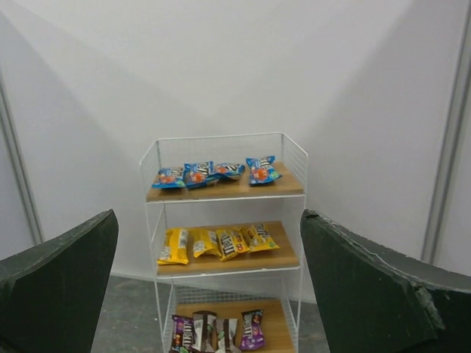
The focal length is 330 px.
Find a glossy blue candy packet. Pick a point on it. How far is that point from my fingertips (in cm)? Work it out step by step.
Where the fingertips would meet: pixel (208, 217), depth ≈ 15.0 cm
Glossy blue candy packet: pixel (200, 177), depth ≈ 63.4 cm
Forward = object depth − fingertip depth = 63.4 − 15.0 = 48.4 cm
Right of the fingertips ≈ -1.9 cm
Down from the fingertips ≈ -2.3 cm
Total distance = √(forward² + right² + down²) = √(48.4² + (-1.9)² + (-2.3)²) = 48.5 cm
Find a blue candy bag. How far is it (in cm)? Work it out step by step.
Pixel: (169, 179)
Opposite edges: (156, 178), (184, 177)
Size in pixels = √((184 − 156)² + (178 − 177)²) = 28 px
Real size ≈ 5.3 cm
Depth = focal length × real size / size in pixels = 330 × 5.3 / 28 = 62.5 cm
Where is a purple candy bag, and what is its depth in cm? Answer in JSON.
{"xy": [252, 343], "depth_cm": 74.8}
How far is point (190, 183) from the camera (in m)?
0.617
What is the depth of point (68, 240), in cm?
10.3
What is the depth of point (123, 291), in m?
1.000
